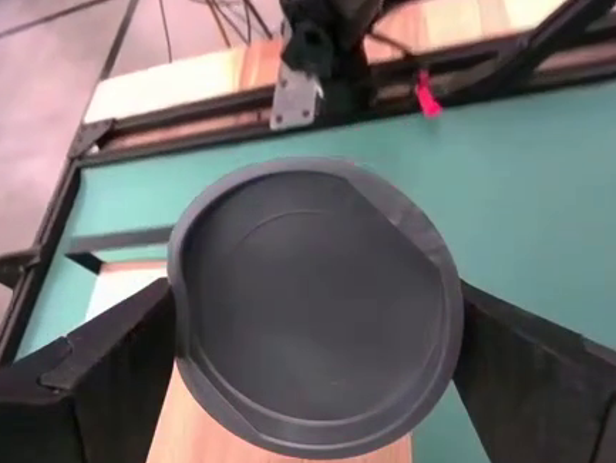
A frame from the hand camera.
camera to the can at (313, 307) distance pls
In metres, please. approximately 0.102 m
